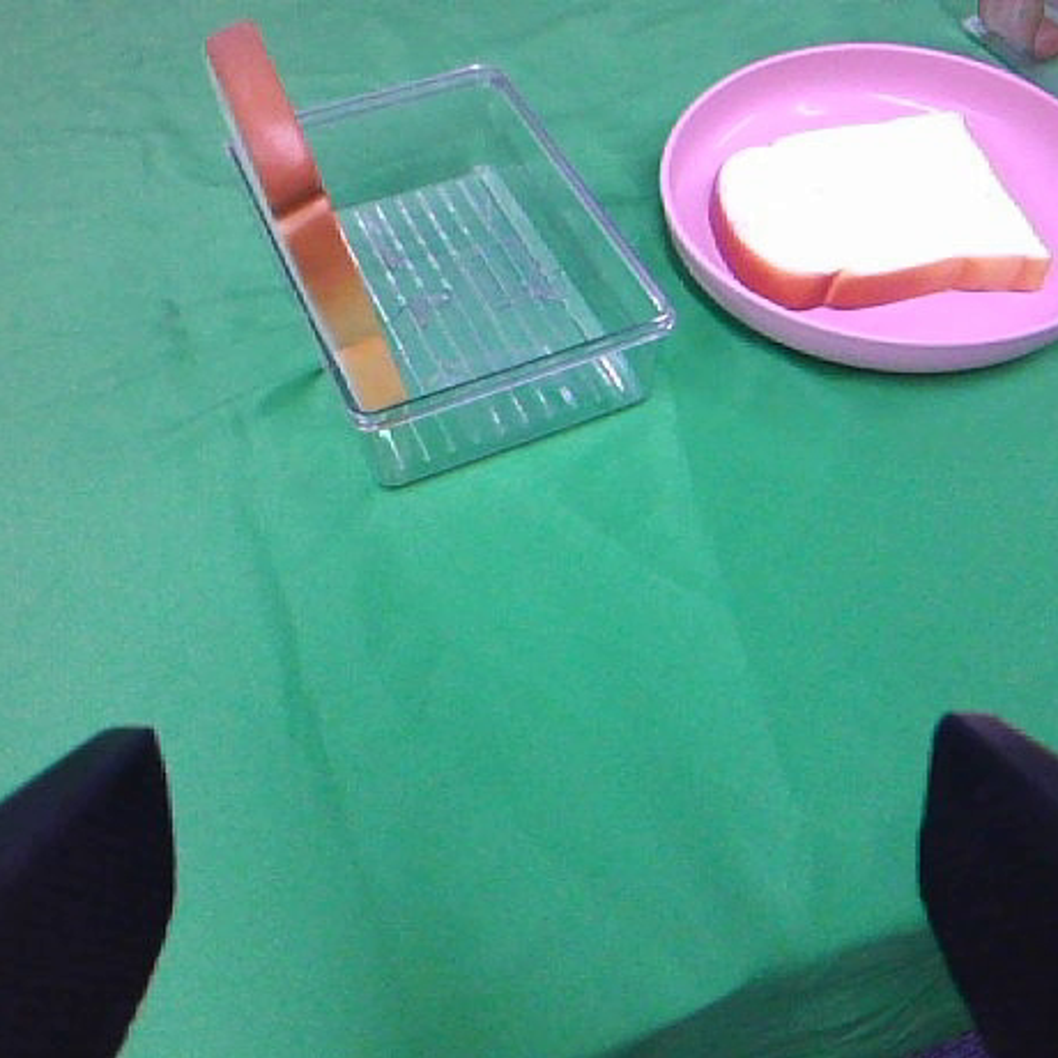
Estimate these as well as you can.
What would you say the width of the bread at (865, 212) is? 13.3 cm
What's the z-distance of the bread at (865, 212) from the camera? 51.0 cm
